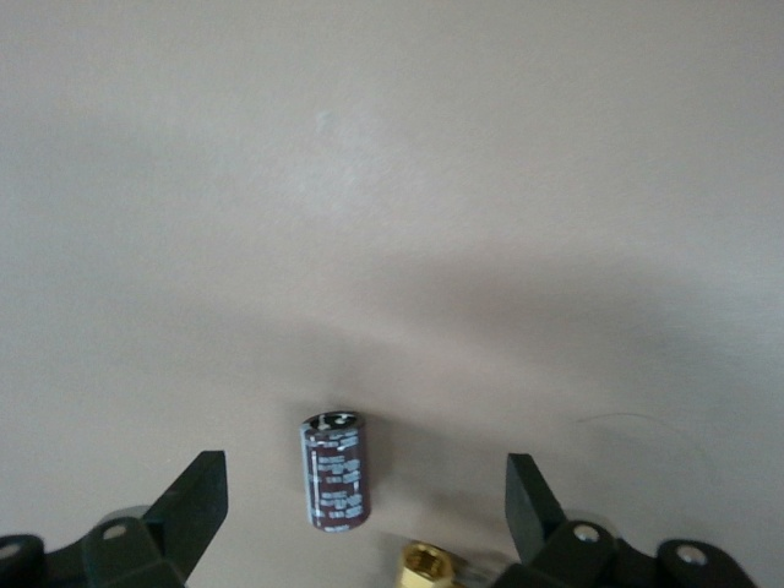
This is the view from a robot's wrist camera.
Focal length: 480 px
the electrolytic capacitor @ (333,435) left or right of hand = left
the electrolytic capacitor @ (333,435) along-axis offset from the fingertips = 4.4 cm
